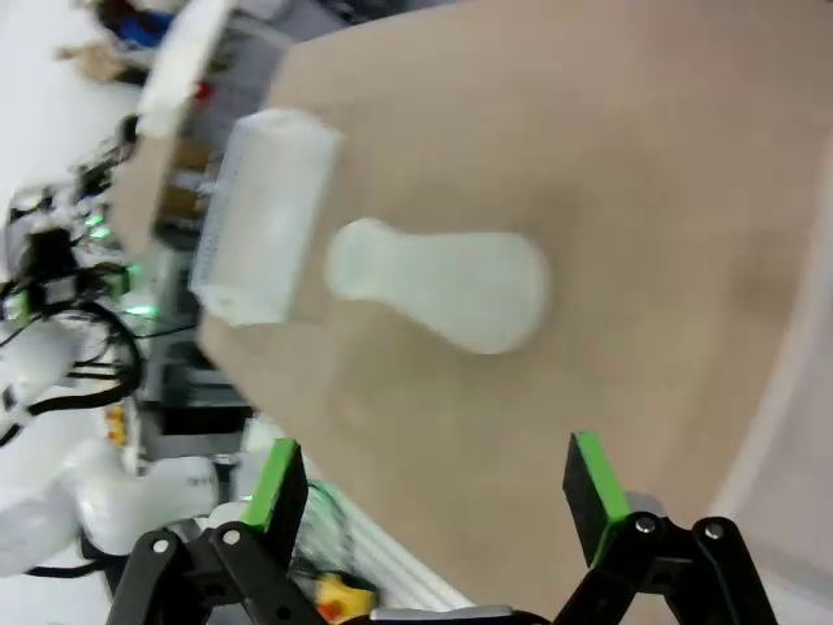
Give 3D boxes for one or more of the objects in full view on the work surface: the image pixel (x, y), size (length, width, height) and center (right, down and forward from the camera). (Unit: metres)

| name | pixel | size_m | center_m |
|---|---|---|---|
| white plastic bottle | [487, 292] | [0.079, 0.071, 0.168] | [0.033, -0.019, 0.332] |

